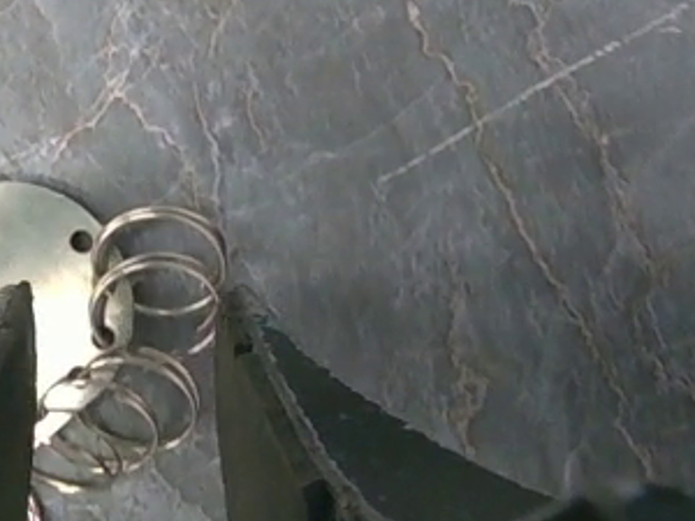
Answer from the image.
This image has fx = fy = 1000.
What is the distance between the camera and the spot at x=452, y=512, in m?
0.073
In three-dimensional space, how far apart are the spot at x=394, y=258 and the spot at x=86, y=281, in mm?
54
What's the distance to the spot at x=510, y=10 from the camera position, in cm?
17.0
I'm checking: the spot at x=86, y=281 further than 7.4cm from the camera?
Yes.
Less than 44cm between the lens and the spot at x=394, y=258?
Yes.
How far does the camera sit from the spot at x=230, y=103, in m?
0.169
